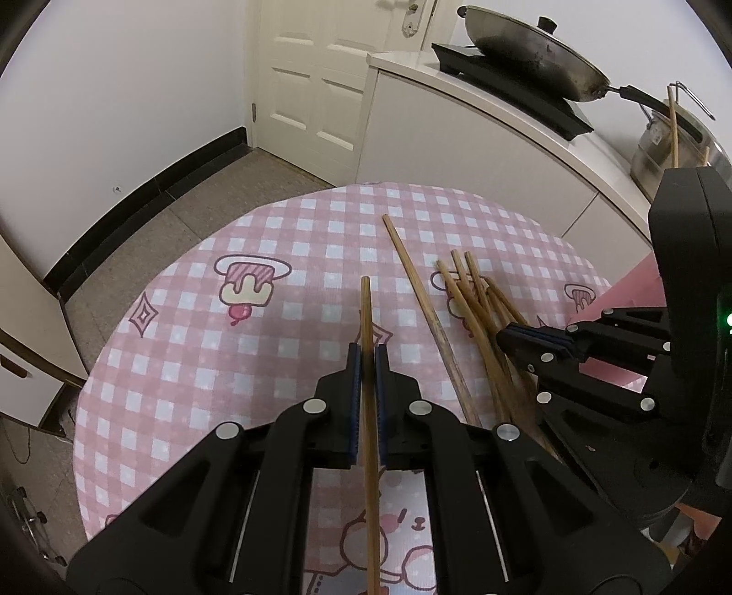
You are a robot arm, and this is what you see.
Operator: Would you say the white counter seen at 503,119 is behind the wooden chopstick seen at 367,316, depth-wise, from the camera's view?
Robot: yes
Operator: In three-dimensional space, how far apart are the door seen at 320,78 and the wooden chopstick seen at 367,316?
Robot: about 1148 millimetres
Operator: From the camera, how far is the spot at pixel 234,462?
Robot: about 55 millimetres
